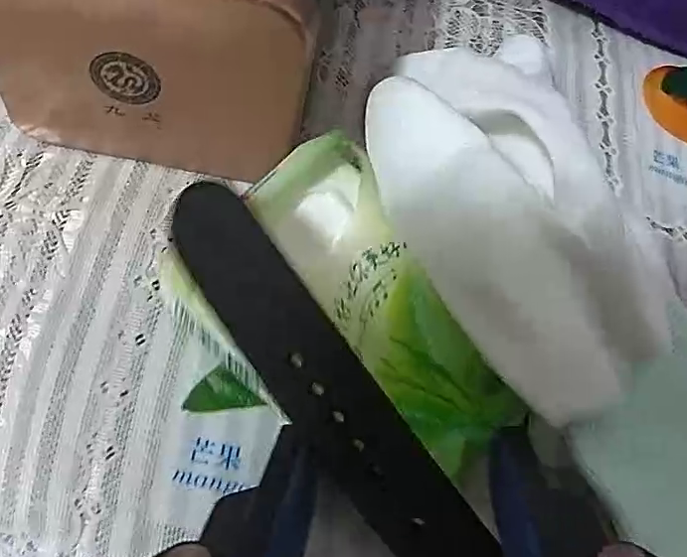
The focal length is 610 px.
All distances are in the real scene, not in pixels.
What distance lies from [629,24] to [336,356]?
18.4cm

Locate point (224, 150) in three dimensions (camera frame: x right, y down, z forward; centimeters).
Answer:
(-2.9, -3.1, 14.5)

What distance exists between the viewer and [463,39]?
0.632 ft

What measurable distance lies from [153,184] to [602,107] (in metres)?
0.15

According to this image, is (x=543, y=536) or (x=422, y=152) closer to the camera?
(x=543, y=536)

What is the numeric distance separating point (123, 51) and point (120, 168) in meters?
0.04

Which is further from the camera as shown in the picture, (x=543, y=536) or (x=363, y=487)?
(x=363, y=487)

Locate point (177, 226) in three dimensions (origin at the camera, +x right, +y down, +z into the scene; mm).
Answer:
(-32, -10, 114)

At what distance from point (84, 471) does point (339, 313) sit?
6.7 cm

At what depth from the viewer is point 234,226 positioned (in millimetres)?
113

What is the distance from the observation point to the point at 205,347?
0.14 meters

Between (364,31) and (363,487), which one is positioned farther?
(364,31)

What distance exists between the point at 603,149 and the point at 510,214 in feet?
0.33

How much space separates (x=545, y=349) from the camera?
0.11 m

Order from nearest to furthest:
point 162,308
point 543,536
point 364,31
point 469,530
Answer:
point 543,536 < point 469,530 < point 162,308 < point 364,31

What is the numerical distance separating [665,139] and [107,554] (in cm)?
21.1

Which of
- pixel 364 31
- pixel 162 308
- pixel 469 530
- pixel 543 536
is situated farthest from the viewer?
pixel 364 31

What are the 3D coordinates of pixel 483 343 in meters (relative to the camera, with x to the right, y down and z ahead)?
(0.026, 0.012, 0.111)

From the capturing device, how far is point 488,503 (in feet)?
0.41

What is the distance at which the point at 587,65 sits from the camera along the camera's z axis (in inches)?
7.80

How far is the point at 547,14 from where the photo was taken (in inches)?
8.10

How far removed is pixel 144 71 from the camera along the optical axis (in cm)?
12.4

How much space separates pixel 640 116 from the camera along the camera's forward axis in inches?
7.59
